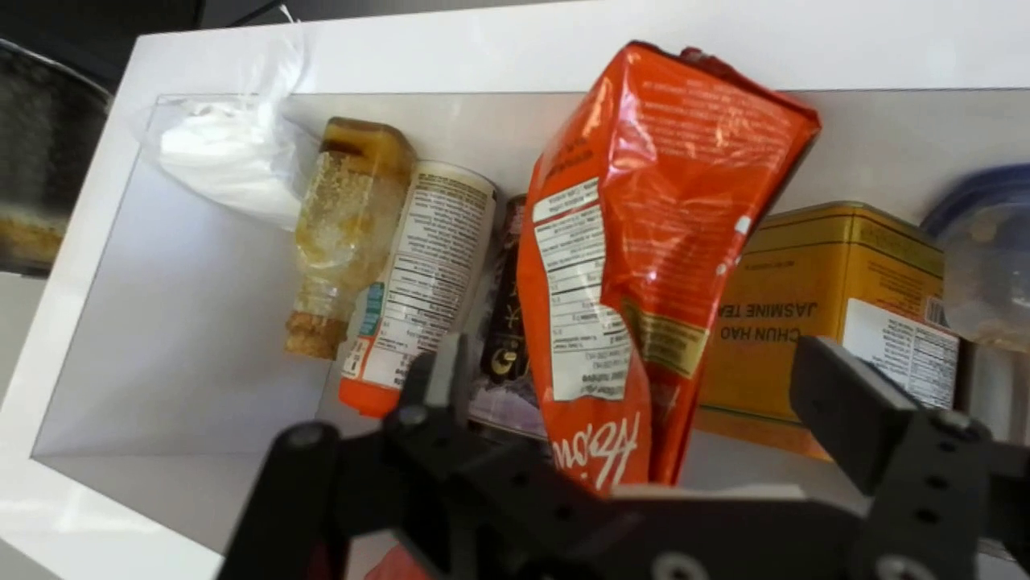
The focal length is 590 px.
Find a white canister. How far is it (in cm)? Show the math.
Position in the image: (430, 266)
Opposite edges: (368, 416), (471, 170)
Apparent size = √((471 - 368)² + (416 - 170)²) = 267 px
Real size ≈ 14.5 cm
Depth = focal length × real size / apparent size = 590 × 14.5 / 267 = 32.0 cm
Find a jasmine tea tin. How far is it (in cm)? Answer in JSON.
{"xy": [780, 322], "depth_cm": 27.1}
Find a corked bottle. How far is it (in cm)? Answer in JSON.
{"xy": [350, 234], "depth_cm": 29.4}
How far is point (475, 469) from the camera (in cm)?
9.3
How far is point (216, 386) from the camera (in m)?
0.387
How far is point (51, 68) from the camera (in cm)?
34.8
